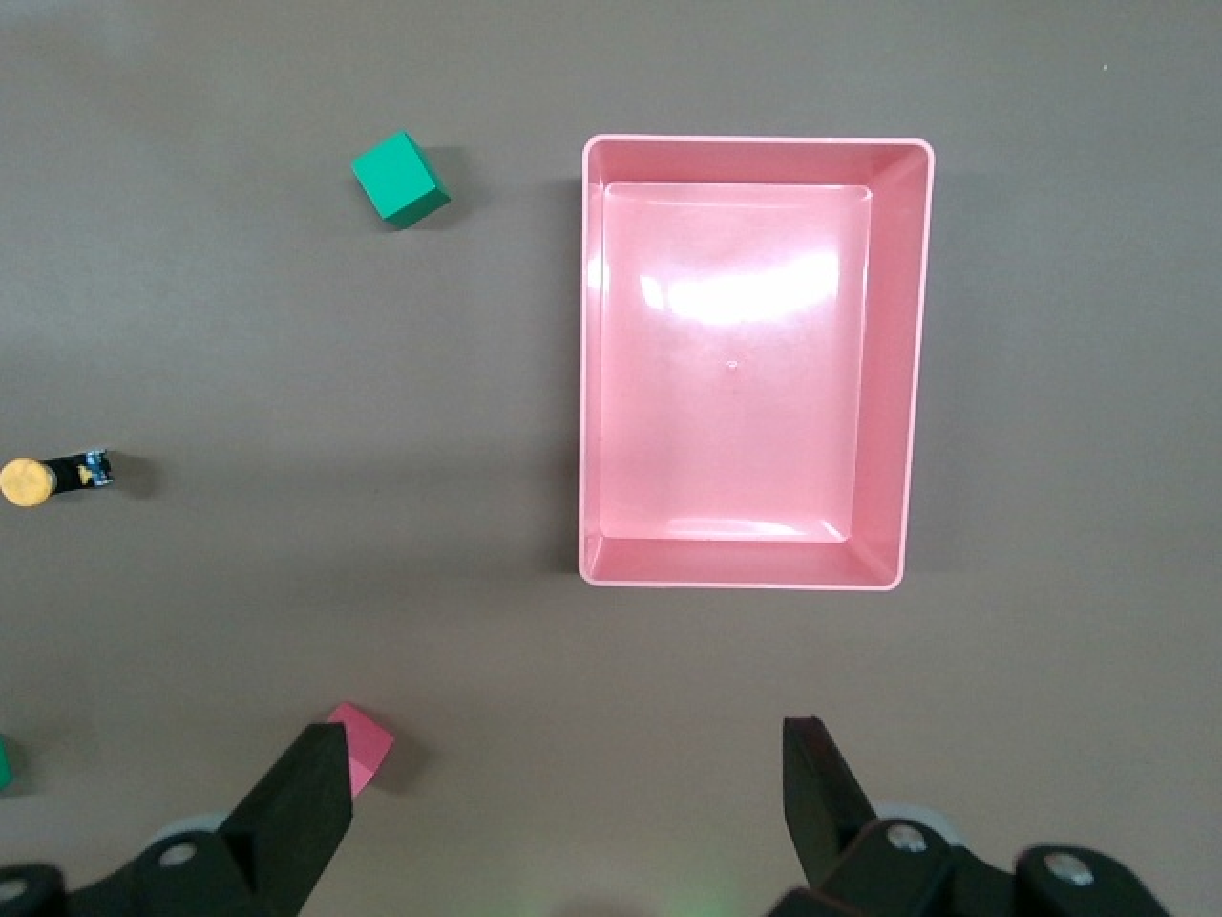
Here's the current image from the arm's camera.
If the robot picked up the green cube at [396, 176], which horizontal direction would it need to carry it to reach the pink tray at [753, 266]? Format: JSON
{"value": "right"}
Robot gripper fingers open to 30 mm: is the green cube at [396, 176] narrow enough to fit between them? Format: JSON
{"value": false}
